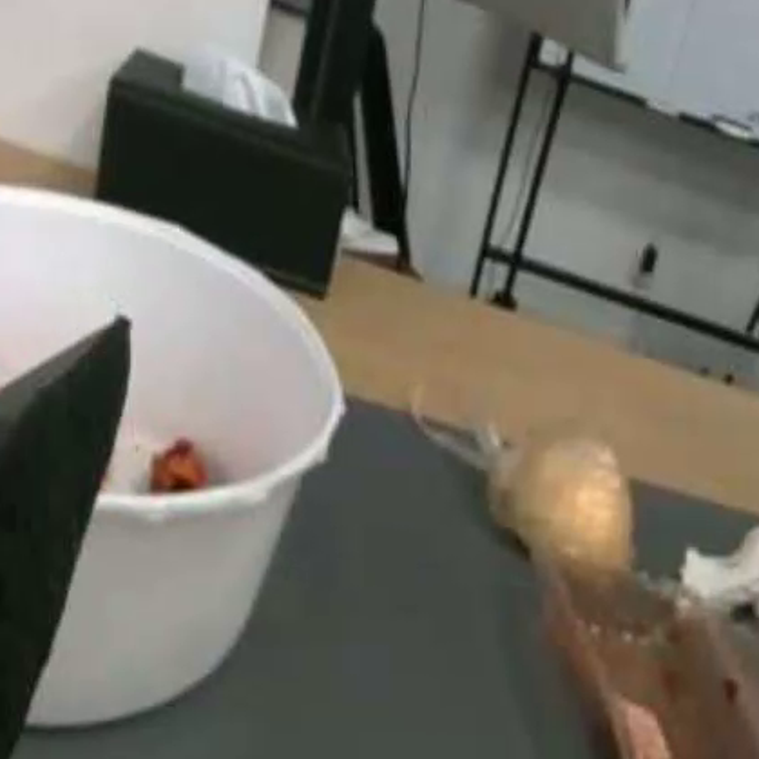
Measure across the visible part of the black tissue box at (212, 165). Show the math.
Actual size ~ 19.7 cm
Edges: (105, 117), (339, 224)
Size in pixels = sqrt((339 - 105)**2 + (224 - 117)**2) = 257 px
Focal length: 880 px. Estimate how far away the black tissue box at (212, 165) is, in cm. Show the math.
Depth = focal length * actual size / size in pixels = 880 * 19.7 / 257 = 67.5 cm
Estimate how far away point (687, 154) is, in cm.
318.7
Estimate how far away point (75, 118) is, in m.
0.814
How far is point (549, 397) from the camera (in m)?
0.757
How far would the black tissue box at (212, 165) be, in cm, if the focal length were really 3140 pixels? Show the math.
Depth = focal length * actual size / size in pixels = 3140 * 19.7 / 257 = 240.7 cm
